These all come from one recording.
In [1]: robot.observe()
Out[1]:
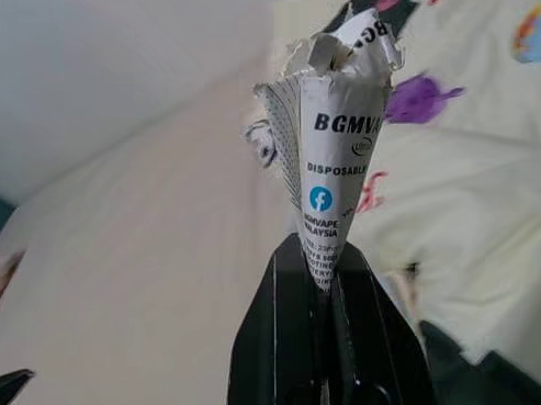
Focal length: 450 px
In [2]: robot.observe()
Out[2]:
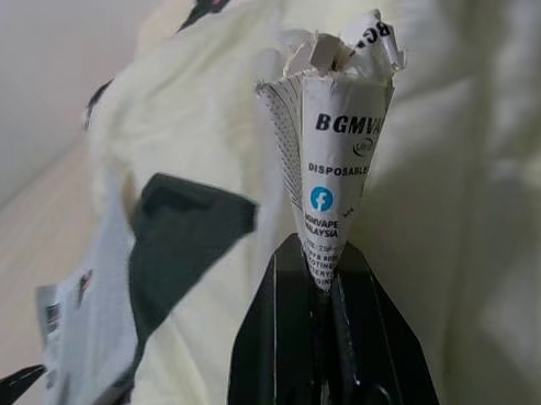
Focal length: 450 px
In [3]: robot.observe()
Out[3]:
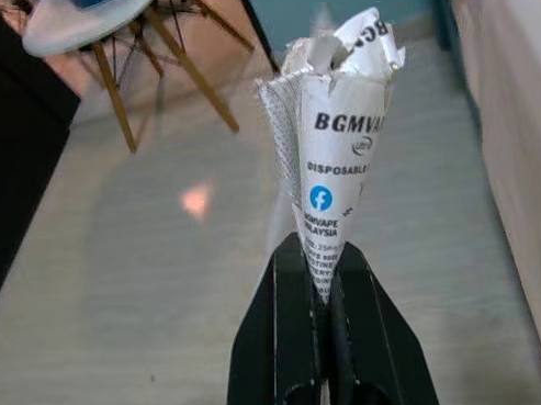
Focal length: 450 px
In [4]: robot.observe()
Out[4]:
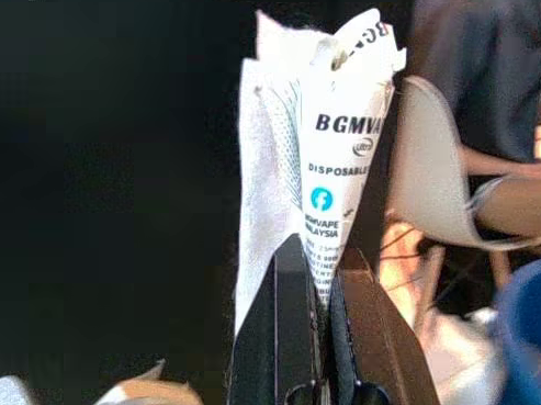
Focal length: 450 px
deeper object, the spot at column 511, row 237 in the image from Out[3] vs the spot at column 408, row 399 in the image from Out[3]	the spot at column 511, row 237 in the image from Out[3]
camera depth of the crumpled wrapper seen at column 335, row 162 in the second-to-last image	70 mm
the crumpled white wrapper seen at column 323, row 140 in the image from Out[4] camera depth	74 mm
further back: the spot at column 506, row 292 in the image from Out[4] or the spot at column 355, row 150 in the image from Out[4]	the spot at column 506, row 292 in the image from Out[4]
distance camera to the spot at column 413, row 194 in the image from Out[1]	359 mm
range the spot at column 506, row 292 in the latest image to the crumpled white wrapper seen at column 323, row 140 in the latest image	327 mm
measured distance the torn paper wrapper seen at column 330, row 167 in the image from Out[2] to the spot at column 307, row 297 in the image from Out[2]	23 mm
